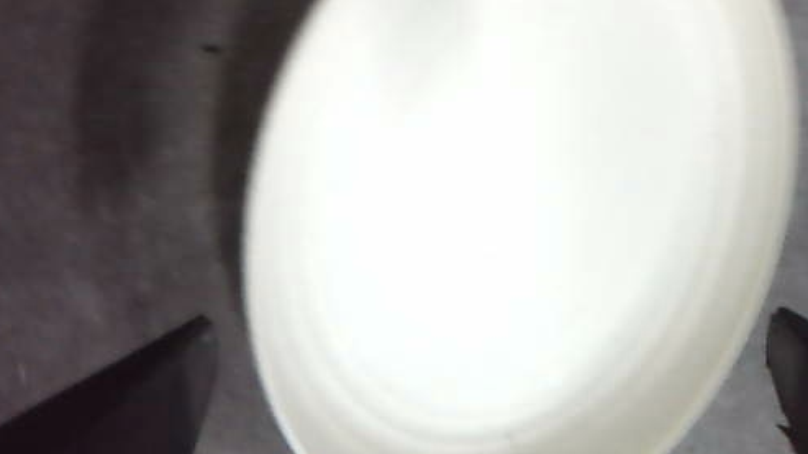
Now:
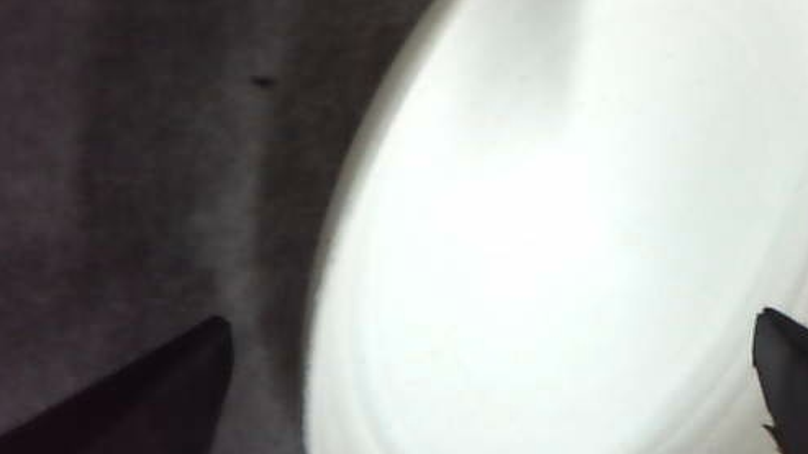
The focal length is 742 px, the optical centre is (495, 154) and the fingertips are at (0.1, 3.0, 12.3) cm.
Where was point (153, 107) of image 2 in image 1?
[129, 65]
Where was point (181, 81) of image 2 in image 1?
[149, 46]
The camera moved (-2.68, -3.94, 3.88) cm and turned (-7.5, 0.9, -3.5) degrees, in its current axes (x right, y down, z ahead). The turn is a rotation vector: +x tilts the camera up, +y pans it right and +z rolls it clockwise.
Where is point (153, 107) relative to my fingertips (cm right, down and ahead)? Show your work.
Same point in image 1: (129, 65)
Lens distortion: small
With the camera's turn undone = (129, 65) rotated by (7.5, -0.9, 3.5) degrees = (114, -60)
Shift in y = -60 - 107 = -167 px
Pixels from centre = -60 - 154 = -214 px
Depth = (focal length * move down - pixels from centre * move ahead) / shift = (742 * (-3.94) - (-214) * 3.88) / (-167) = (-2923.48 - (-830.32)) / (-167) = -2093.16 / (-167) = 12.5 cm
Right of the camera = (x - centre x) * depth / focal length = (153 - 495) * 12.5 / 742 = -5.8 cm
Down from the camera = (y - centre y) * depth / focal length = (107 - 154) * 12.5 / 742 = -0.8 cm
From the fingertips = (right, down, depth) - fingertips = (-5.8, -0.8, 12.5) - (0.1, 3.0, 12.3) = (-5.9, -3.8, 0.2) cm
Would the fingertips close on that exact spot? no
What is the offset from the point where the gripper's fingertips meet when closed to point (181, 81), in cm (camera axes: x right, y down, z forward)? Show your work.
Same point in image 1: (149, 46)
Lens distortion: small
With the camera's turn undone = (149, 46) rotated by (7.5, -0.9, 3.5) degrees = (134, -79)
Shift in y = -79 - 81 = -160 px
Pixels from centre = -79 - 154 = -233 px
Depth = (focal length * move down - pixels from centre * move ahead) / shift = (742 * (-3.94) - (-233) * 3.88) / (-160) = (-2923.48 - (-904.04)) / (-160) = -2019.44 / (-160) = 12.6 cm
Right of the camera = (x - centre x) * depth / focal length = (181 - 495) * 12.6 / 742 = -5.3 cm
Down from the camera = (y - centre y) * depth / focal length = (81 - 154) * 12.6 / 742 = -1.2 cm
From the fingertips = (right, down, depth) - fingertips = (-5.3, -1.2, 12.6) - (0.1, 3.0, 12.3) = (-5.4, -4.2, 0.3) cm
Would the fingertips close on that exact spot? no
